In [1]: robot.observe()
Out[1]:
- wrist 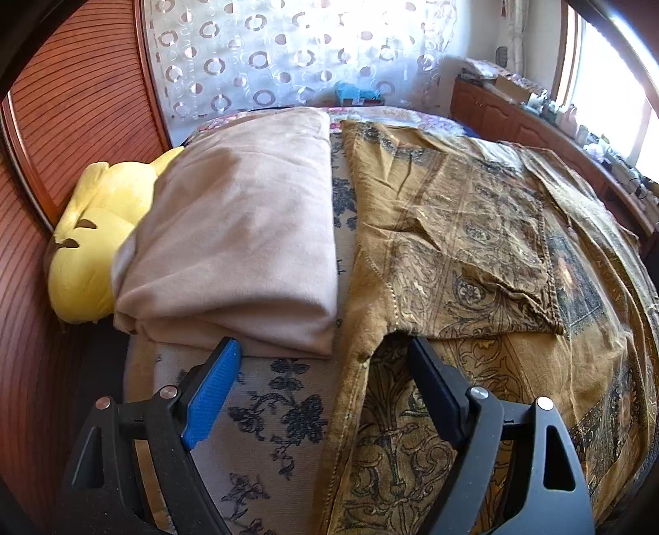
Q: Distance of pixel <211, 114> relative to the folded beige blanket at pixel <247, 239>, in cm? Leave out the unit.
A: 191.1
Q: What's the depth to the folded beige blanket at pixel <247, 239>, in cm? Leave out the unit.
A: 11.6
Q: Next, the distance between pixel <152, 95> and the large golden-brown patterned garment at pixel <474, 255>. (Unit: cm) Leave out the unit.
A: 111.2
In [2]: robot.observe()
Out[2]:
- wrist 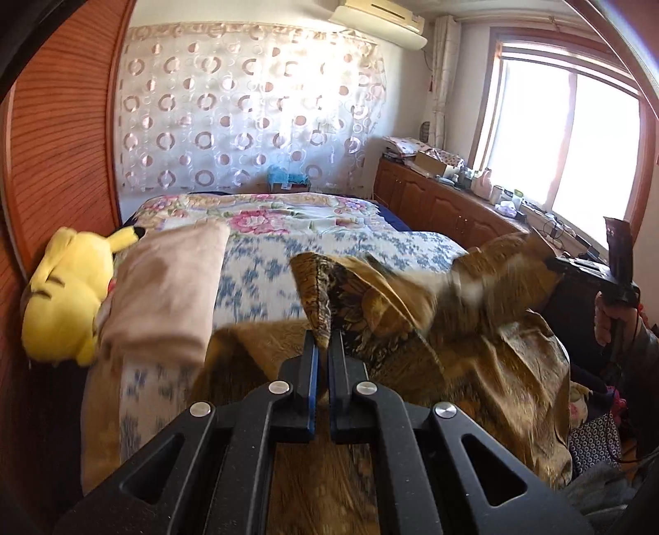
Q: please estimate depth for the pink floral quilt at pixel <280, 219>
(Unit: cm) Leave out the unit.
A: 114.6
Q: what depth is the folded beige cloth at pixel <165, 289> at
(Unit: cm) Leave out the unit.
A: 23.5
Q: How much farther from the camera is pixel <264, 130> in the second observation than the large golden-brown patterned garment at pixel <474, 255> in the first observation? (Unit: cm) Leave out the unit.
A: 152.5
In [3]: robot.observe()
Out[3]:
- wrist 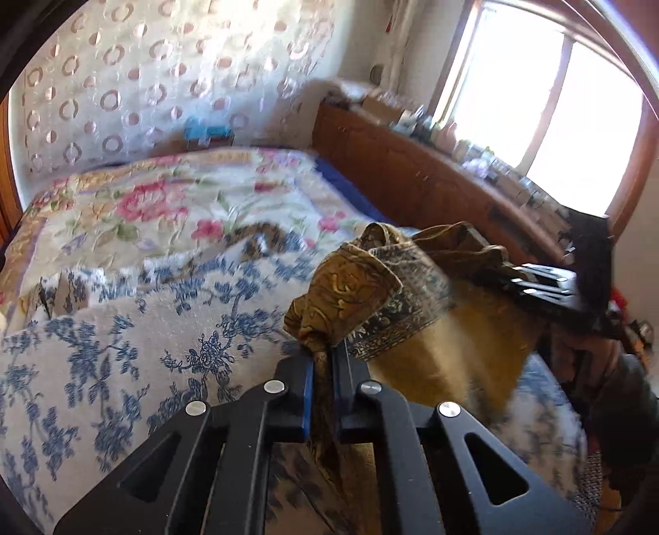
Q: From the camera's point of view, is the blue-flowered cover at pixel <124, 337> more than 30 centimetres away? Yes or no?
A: No
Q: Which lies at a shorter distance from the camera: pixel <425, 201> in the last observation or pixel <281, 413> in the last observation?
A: pixel <281, 413> in the last observation
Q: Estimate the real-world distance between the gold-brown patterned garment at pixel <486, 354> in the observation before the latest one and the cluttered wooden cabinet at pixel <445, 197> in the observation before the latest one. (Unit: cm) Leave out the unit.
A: 159.5
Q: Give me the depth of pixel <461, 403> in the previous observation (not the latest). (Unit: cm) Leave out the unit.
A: 19.9
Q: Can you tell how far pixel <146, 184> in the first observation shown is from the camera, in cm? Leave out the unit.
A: 40.6
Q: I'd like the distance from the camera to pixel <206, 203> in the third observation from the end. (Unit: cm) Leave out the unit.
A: 12.6
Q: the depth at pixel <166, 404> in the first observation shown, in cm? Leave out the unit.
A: 6.3
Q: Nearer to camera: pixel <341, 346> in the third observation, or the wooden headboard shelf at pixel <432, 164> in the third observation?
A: pixel <341, 346> in the third observation
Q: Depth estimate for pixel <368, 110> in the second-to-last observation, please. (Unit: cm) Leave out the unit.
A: 179.3
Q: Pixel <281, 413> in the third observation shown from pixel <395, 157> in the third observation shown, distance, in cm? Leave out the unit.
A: 148.9
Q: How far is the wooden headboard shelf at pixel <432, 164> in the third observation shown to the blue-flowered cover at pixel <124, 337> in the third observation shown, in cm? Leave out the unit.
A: 137.6
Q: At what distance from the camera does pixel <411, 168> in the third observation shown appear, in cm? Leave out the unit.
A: 124.5
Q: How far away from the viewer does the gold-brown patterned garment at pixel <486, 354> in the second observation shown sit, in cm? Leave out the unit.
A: 23.6
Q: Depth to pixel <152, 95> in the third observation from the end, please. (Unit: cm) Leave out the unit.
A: 60.6
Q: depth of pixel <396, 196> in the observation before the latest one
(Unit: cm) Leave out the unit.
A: 201.3
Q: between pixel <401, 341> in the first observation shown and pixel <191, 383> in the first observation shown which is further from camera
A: pixel <401, 341> in the first observation shown
